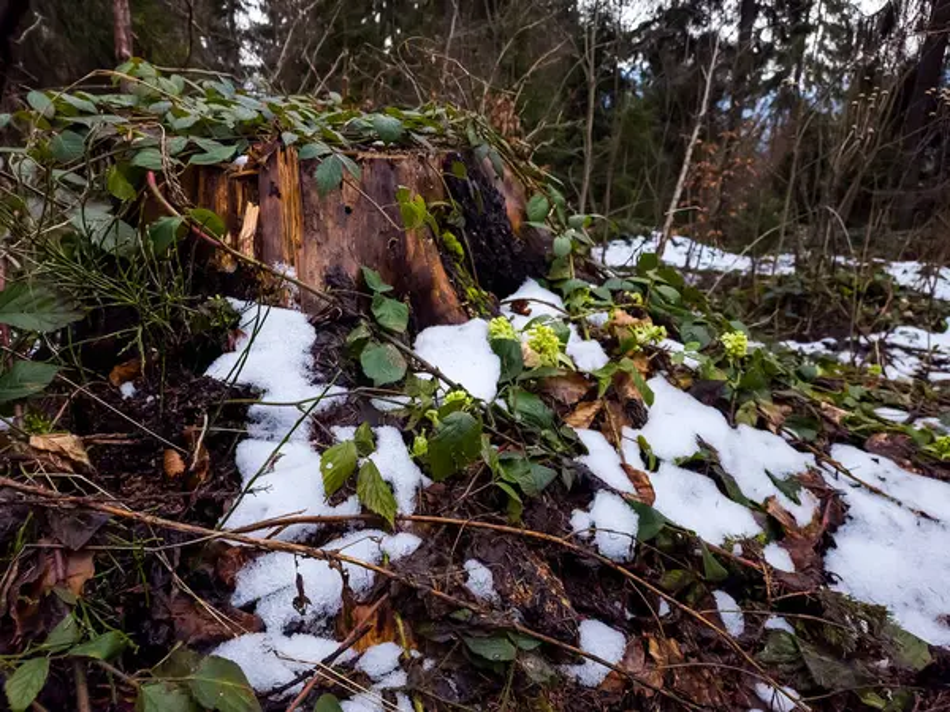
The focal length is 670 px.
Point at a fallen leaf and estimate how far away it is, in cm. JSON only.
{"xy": [62, 446], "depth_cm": 60.9}
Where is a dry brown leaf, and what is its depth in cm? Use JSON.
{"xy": [209, 622], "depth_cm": 55.1}
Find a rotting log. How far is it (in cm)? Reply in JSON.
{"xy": [377, 228], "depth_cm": 86.8}
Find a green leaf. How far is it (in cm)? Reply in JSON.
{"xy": [455, 445], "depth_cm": 64.6}
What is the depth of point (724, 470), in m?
0.83
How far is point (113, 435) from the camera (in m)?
0.66
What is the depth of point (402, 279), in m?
0.89
